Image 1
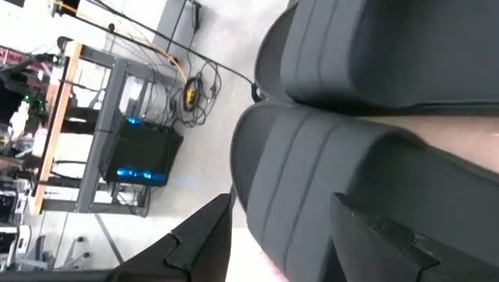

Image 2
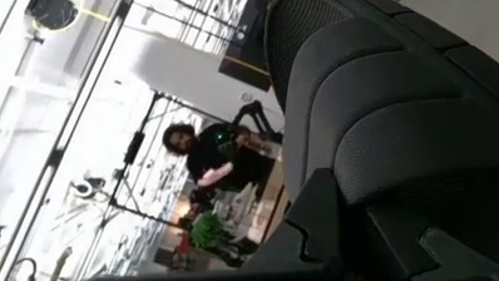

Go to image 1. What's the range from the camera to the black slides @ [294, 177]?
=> 0.15 m
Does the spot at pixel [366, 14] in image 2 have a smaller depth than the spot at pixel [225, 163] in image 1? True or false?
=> True
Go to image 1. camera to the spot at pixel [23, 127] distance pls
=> 2.12 m
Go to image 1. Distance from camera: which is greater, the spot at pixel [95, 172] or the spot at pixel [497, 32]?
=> The spot at pixel [95, 172]
